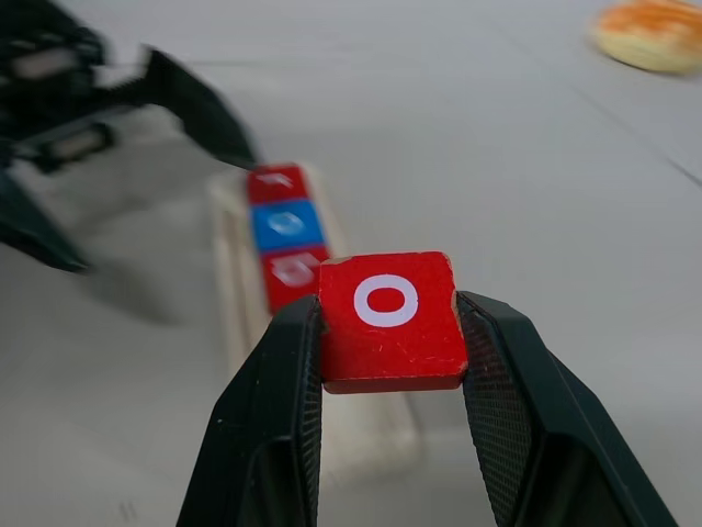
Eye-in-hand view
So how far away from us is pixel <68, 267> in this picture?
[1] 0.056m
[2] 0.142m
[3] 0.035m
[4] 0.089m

[2]

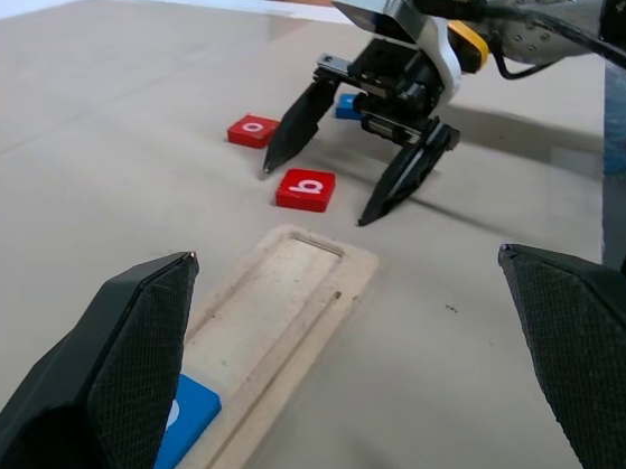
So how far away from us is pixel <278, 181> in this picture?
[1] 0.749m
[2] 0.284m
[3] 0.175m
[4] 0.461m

[2]

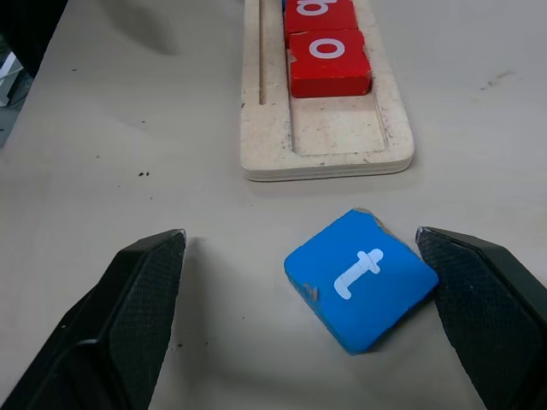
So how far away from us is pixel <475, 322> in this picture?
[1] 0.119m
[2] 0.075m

[2]

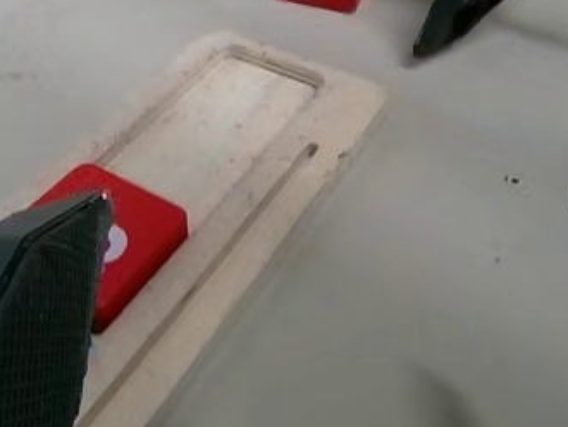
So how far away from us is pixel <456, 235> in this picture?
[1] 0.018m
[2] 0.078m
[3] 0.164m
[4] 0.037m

[3]

